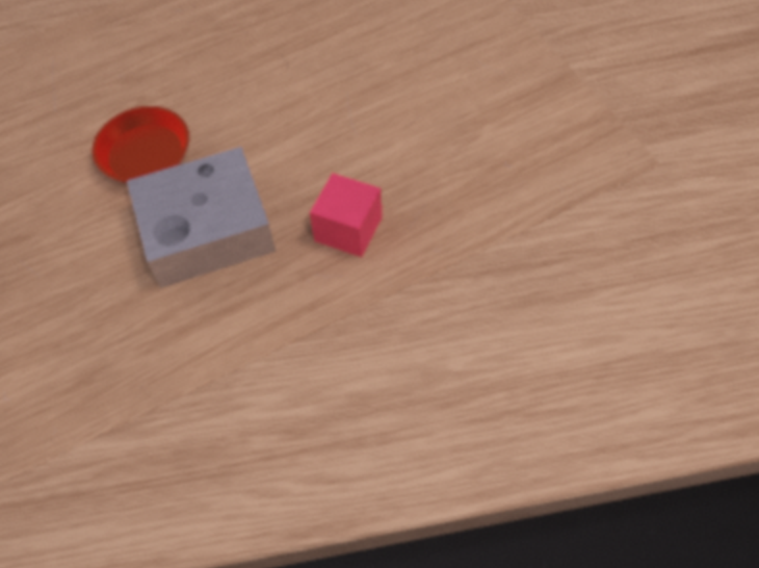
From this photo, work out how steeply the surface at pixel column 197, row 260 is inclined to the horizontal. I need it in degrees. 90 degrees.
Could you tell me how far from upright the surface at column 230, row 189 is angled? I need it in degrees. 90 degrees.
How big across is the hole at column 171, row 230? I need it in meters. 0.026 metres.
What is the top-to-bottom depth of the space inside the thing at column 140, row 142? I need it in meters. 0.013 metres.
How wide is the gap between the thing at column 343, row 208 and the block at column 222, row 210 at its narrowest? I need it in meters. 0.028 metres.
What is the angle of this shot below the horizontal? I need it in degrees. 59 degrees.
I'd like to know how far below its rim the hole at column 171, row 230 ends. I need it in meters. 0.015 metres.
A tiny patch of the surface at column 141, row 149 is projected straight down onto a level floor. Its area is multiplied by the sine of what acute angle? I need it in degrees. 90 degrees.
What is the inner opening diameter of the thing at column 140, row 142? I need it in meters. 0.069 metres.
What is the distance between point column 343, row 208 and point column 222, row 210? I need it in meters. 0.084 metres.
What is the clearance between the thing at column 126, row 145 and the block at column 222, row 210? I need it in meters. 0.011 metres.
